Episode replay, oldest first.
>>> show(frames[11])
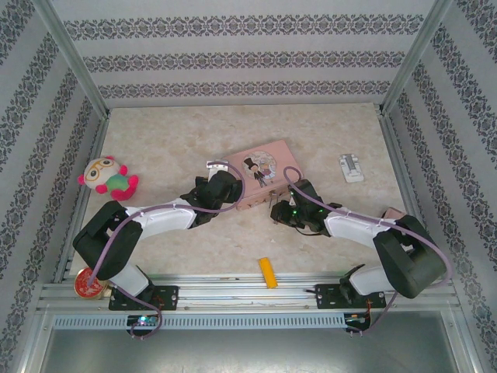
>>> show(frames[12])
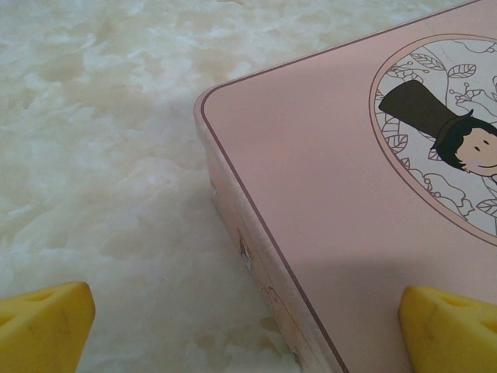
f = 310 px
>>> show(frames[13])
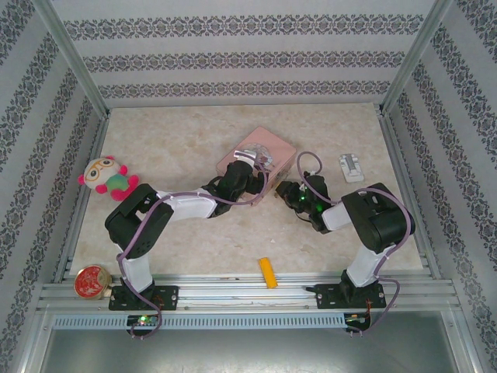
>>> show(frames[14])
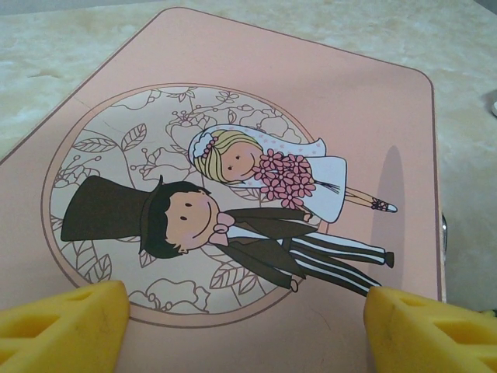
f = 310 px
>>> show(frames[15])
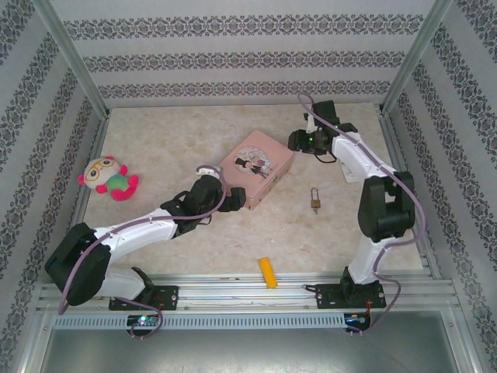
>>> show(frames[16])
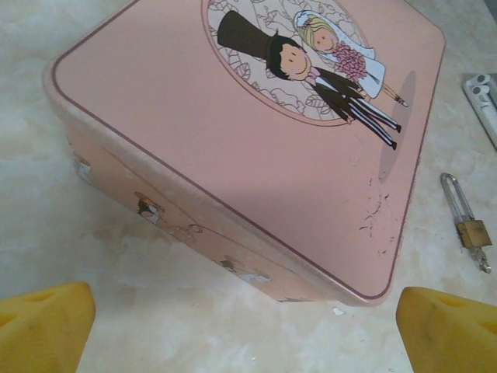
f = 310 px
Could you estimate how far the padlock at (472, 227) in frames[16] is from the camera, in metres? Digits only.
0.29
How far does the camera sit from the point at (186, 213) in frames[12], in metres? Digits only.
0.20
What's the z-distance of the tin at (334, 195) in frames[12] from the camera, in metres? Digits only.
0.11
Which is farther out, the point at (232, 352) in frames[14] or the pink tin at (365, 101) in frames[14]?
pink tin at (365, 101) in frames[14]
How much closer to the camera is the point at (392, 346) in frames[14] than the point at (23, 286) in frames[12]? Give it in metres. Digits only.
0.10
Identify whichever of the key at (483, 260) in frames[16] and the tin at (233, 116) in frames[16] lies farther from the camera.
key
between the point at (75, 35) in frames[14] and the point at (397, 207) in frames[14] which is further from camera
point at (75, 35) in frames[14]
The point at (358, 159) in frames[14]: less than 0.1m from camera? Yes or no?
no
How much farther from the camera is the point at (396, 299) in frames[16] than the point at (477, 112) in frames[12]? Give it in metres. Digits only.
0.11
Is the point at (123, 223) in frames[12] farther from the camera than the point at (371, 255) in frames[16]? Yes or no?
yes
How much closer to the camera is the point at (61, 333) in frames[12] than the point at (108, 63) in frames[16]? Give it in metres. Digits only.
0.05
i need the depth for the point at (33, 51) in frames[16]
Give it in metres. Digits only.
0.21
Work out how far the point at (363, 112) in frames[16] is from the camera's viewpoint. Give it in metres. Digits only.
0.18
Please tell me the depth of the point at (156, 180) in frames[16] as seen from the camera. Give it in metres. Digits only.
0.13
